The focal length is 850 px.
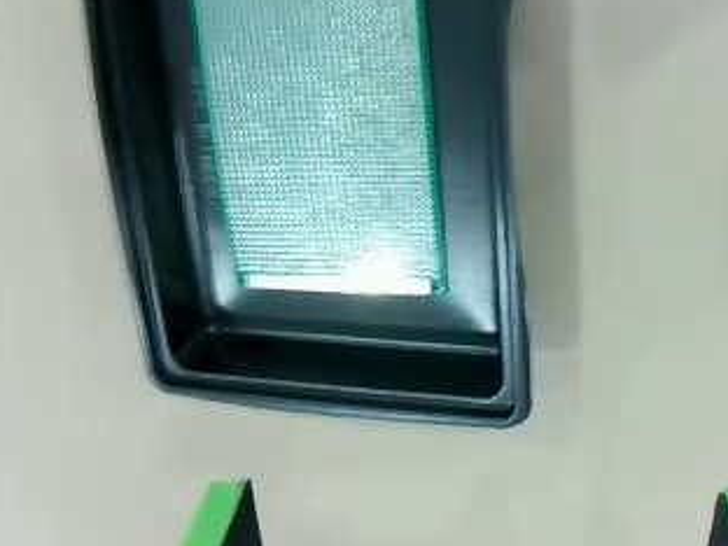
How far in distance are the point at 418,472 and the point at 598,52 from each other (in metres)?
0.17

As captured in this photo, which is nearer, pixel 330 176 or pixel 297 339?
pixel 330 176

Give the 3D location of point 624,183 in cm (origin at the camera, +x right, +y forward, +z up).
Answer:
(8.0, 24.8, 2.8)

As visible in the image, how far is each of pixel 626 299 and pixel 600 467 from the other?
2.71 inches

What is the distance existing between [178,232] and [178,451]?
113mm

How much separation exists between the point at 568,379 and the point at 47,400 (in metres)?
0.24

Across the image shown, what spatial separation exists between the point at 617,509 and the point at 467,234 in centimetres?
12.1

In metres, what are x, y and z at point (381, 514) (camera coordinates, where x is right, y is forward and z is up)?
(0.006, 0.335, -0.099)

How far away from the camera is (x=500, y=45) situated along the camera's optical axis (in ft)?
0.71

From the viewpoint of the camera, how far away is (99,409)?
1.211ft

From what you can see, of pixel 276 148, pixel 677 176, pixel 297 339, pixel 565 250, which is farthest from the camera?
pixel 297 339

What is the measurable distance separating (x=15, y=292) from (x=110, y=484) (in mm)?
103

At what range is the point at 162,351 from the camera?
0.983 ft

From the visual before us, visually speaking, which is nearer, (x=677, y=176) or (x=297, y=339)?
(x=677, y=176)

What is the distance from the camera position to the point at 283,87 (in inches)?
10.80

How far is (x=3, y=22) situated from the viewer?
304 millimetres

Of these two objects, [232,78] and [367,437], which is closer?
[232,78]

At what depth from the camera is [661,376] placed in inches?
10.58

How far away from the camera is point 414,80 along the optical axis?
0.26 meters

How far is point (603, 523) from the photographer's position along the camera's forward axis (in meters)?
0.30

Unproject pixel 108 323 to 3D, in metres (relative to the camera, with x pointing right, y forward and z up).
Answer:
(-0.109, 0.345, -0.021)

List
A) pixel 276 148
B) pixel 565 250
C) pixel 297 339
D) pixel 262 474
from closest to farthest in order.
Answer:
pixel 565 250 < pixel 276 148 < pixel 297 339 < pixel 262 474

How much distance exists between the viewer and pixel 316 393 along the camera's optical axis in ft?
0.93
